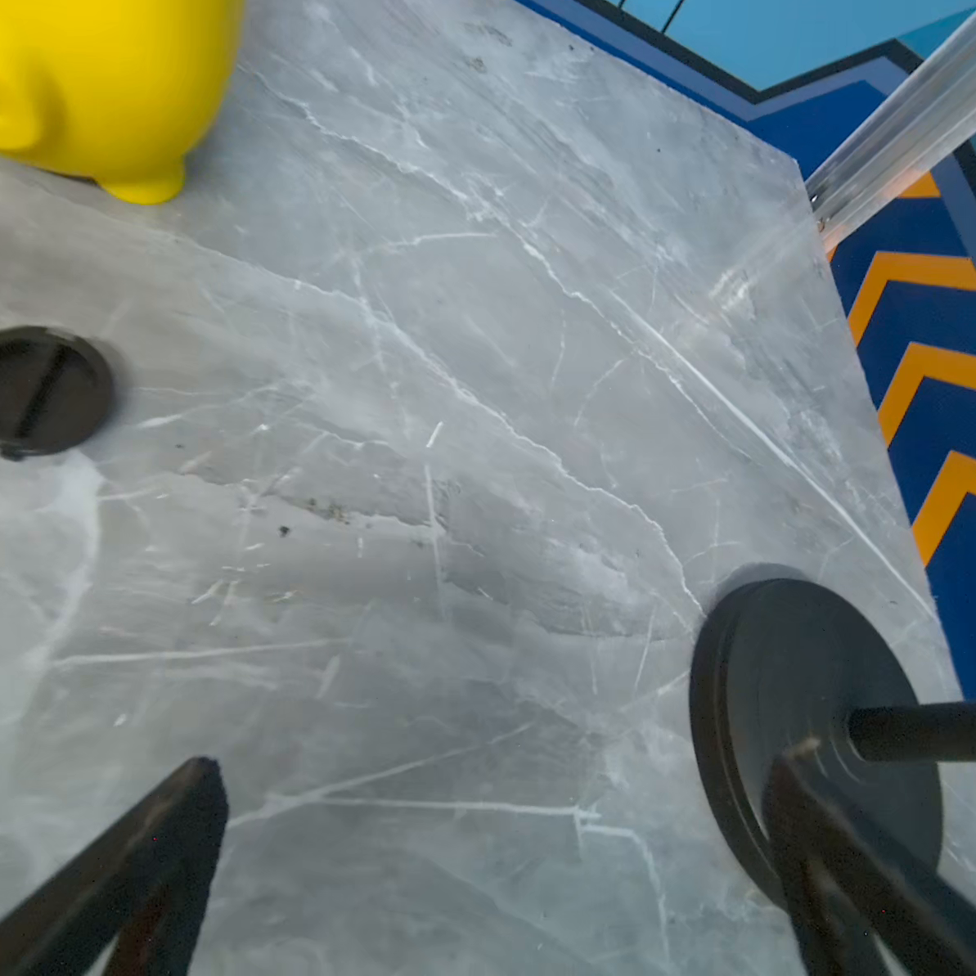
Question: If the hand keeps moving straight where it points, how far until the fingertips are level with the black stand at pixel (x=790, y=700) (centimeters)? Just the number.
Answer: 8.5

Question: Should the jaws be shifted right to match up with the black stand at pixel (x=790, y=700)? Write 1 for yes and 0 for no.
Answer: 1

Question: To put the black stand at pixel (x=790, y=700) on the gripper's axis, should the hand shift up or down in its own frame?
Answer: down

